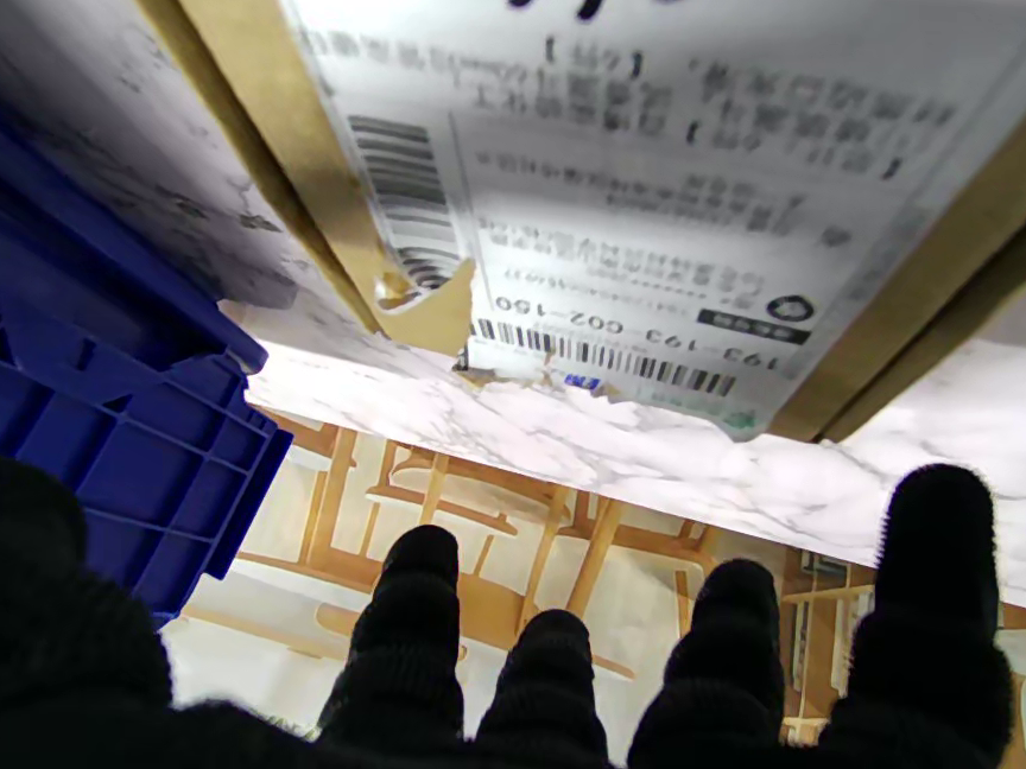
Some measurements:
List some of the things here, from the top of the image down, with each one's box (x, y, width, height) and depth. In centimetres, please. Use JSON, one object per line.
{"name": "wooden chair", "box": [264, 411, 80, 61], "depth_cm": 64.2}
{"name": "wooden chair", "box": [271, 413, 88, 151], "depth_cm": 64.4}
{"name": "wooden chair", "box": [367, 441, 207, 192], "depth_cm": 65.0}
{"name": "wooden chair", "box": [558, 492, 162, 144], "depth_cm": 67.2}
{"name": "wooden chair", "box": [316, 590, 319, 91], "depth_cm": 61.6}
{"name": "wooden chair", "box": [180, 605, 168, 56], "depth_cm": 60.3}

